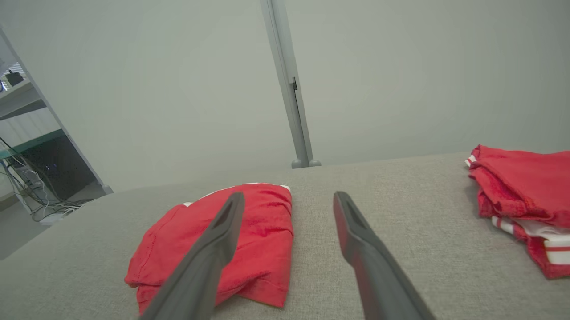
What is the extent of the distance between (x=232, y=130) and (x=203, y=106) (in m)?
0.123

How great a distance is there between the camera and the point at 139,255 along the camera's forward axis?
9.18 inches

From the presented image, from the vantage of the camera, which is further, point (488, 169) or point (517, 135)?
point (517, 135)

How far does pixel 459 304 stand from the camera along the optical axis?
0.520ft

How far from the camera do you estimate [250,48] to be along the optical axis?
624 mm

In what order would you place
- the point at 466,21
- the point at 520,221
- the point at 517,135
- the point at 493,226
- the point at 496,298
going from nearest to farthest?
the point at 496,298 < the point at 520,221 < the point at 493,226 < the point at 466,21 < the point at 517,135

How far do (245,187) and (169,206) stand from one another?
0.194m

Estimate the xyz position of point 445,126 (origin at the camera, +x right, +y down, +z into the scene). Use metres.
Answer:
(0.449, -0.144, 0.599)

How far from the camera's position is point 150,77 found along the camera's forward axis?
2.395 ft

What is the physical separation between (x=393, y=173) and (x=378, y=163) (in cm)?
4.5

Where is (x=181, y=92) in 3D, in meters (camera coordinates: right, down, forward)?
(-0.350, -0.290, 0.737)

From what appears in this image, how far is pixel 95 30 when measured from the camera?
26.73 inches

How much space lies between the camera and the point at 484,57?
497mm

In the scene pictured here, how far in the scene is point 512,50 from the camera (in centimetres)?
47.6

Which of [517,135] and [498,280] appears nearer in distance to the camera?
[498,280]

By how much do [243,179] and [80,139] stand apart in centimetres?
97.0

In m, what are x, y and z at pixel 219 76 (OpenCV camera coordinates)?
(-0.205, -0.320, 0.685)

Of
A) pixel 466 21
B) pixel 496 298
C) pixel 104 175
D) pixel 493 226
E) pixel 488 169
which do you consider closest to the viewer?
pixel 496 298

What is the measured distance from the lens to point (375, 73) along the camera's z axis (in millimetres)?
574

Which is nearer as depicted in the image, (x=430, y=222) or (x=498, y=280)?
(x=498, y=280)

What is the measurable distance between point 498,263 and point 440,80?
0.535 meters

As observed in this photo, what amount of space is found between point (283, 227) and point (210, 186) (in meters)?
0.264

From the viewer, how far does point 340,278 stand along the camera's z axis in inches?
7.79
